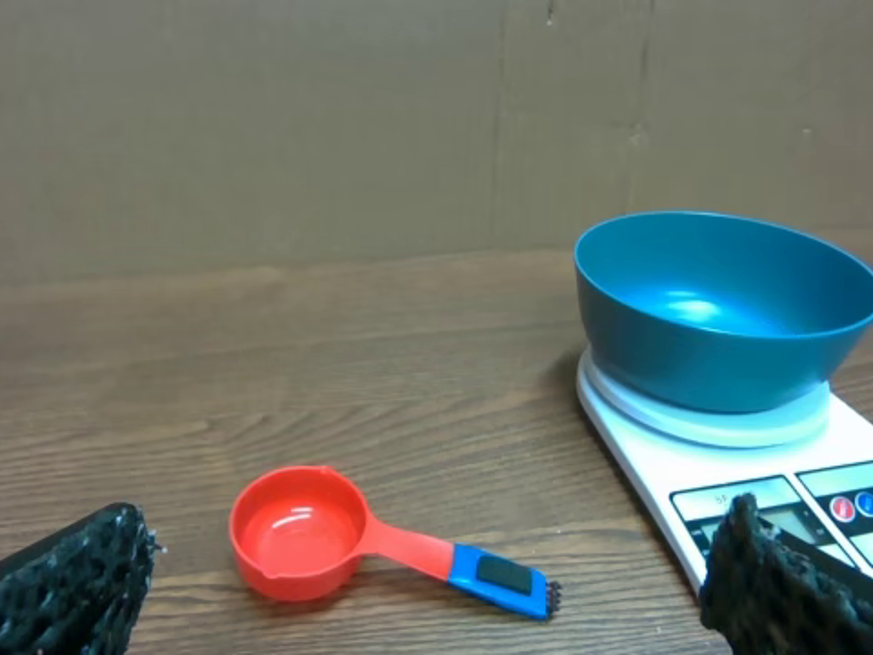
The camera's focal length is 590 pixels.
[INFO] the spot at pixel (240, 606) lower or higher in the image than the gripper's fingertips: lower
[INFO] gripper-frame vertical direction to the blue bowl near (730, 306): down
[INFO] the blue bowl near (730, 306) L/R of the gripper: right
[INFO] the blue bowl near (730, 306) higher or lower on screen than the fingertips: higher
